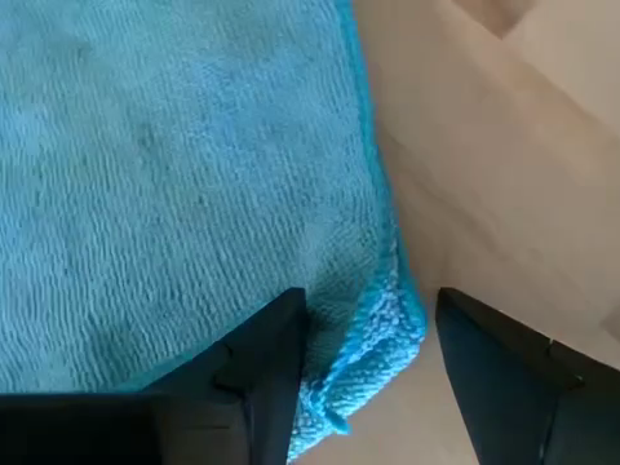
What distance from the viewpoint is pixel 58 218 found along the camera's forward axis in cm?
12.6

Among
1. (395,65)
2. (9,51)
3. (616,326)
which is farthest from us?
(9,51)

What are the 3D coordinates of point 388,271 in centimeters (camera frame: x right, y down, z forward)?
(2.0, 1.0, 10.4)

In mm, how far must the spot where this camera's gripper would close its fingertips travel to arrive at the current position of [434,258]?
20

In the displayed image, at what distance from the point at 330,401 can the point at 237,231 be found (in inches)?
1.99

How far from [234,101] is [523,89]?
81 mm

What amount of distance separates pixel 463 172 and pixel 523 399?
64 millimetres

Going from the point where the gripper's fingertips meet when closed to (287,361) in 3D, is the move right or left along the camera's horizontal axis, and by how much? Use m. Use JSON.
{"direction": "left", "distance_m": 0.022}

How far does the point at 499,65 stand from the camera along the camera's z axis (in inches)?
4.37

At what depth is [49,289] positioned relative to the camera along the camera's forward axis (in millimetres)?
123

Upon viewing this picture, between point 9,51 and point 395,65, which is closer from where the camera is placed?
point 395,65

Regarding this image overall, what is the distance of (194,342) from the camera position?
114 mm

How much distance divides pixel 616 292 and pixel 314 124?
0.294ft

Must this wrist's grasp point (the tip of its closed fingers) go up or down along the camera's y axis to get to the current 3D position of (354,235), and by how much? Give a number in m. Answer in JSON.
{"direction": "up", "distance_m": 0.019}

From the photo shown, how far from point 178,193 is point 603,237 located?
0.114 metres

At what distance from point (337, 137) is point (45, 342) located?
0.325 feet

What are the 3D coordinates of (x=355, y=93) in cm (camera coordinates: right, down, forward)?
(1.3, -3.9, 11.7)

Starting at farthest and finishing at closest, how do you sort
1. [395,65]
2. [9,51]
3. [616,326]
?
1. [9,51]
2. [395,65]
3. [616,326]

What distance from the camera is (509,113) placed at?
0.358ft

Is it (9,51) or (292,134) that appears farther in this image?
(9,51)

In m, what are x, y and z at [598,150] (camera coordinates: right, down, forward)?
(0.075, -0.021, 0.103)

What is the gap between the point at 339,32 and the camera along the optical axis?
12.1 cm

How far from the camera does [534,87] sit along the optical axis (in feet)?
0.355

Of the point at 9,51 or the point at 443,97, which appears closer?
the point at 443,97

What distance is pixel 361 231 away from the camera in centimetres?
10.9

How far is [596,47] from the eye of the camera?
4.15 inches

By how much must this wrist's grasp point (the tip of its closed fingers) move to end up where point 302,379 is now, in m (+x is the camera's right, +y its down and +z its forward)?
(-0.020, 0.016, -0.005)
